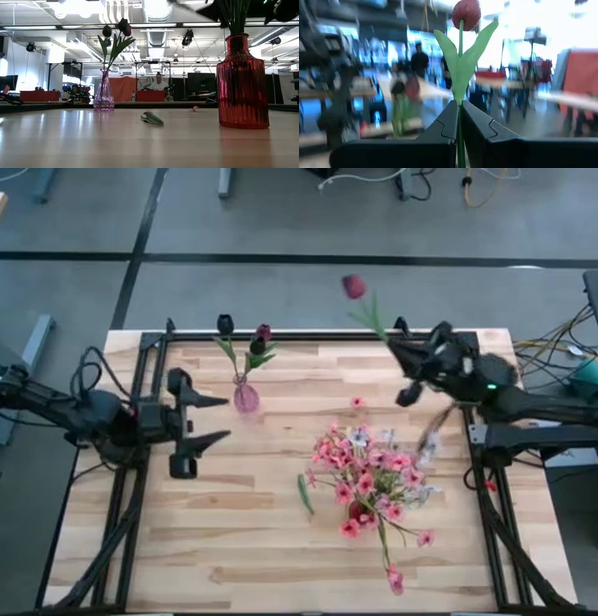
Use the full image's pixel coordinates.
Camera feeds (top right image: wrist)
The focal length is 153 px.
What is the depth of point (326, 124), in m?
0.540
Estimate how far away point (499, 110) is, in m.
3.340
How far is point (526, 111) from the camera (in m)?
3.442
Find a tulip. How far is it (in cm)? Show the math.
Pixel: (466, 14)
Edges: (452, 15), (480, 15)
Size in pixels = 480 − 452 = 28 px
Physical size ≈ 2.6 cm
Distance from the camera = focal length × physical size / size in pixels = 153 × 2.6 / 28 = 14.2 cm
